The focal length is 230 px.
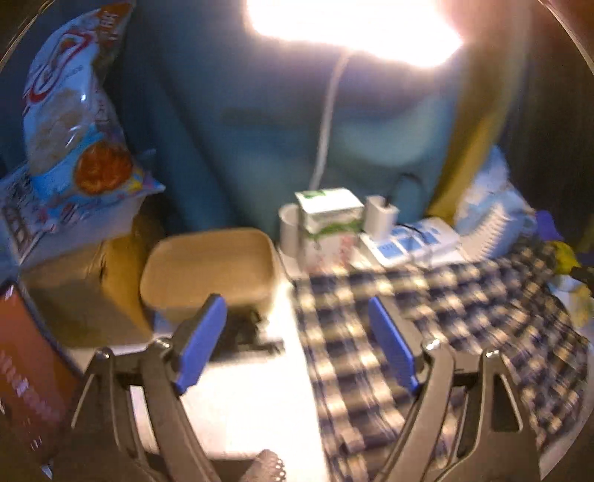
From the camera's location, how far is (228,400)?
0.181 m

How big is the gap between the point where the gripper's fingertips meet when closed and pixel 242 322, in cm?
13.1

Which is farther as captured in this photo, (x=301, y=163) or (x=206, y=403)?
(x=301, y=163)

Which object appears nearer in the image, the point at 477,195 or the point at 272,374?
the point at 272,374

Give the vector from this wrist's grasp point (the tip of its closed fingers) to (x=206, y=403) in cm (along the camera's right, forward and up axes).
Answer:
(-8.6, 4.5, -13.1)

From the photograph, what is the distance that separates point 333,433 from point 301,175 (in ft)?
0.919

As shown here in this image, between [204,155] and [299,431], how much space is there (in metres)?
0.306

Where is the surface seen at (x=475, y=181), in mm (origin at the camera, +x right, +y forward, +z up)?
(315, 296, 98)

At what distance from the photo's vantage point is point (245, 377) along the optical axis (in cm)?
20.3

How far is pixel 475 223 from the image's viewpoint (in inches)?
12.22

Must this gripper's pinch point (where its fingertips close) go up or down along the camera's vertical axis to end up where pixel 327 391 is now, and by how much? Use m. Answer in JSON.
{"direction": "down", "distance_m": 0.114}

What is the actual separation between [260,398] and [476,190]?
434 mm

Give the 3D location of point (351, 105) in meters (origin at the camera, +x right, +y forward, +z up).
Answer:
(0.059, 0.199, 0.134)

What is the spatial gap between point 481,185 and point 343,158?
0.263 meters

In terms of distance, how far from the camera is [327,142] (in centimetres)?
23.3

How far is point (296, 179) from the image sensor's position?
0.272 metres

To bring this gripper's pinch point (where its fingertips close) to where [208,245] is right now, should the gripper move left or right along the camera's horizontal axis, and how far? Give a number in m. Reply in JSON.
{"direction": "left", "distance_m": 0.101}

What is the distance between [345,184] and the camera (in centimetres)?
27.5

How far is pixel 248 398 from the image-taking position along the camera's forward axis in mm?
185

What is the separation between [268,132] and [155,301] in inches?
8.33

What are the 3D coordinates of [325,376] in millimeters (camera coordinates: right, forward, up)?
(33, 199, -139)

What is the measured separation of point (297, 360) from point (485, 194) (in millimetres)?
376

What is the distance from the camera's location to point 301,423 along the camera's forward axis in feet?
0.543

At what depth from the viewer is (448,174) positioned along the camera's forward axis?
0.322 metres
